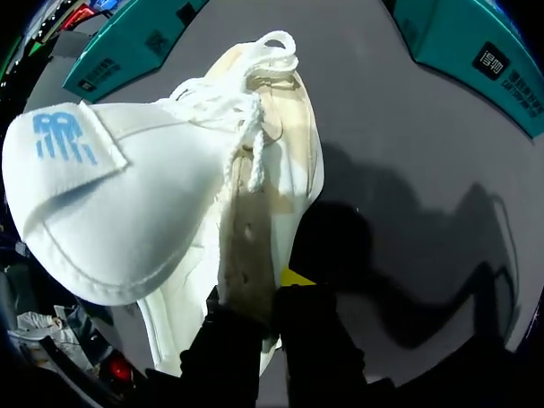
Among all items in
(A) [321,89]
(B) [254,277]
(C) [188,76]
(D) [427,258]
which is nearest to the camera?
(B) [254,277]

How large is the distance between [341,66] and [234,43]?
157mm

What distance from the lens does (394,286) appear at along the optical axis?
5.30 inches

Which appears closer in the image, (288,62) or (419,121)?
(288,62)

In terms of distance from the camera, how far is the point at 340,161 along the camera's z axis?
6.12 inches

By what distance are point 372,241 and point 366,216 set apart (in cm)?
2.3

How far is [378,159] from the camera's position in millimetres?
147

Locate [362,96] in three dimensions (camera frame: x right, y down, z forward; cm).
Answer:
(9.2, -10.7, 15.3)

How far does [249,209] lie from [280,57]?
9.3 centimetres

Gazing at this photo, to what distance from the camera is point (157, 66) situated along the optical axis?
0.23 m

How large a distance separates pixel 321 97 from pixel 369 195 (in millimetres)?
106

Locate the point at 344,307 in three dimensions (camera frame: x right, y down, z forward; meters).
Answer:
(0.065, 0.093, 0.144)

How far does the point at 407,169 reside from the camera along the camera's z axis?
5.50 inches

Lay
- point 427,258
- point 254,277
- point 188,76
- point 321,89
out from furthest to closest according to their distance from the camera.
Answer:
point 188,76, point 321,89, point 427,258, point 254,277

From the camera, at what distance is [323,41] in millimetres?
166

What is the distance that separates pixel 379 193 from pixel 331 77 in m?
0.13

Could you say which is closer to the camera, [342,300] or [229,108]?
[229,108]

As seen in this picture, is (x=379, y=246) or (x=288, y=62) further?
(x=379, y=246)

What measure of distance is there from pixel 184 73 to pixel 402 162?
30.5 cm

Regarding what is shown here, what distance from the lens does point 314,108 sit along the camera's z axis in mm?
164

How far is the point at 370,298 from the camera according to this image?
13.9cm

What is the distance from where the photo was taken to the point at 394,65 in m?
0.14

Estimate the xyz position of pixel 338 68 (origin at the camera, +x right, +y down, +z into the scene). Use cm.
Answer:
(7.4, -14.8, 16.0)
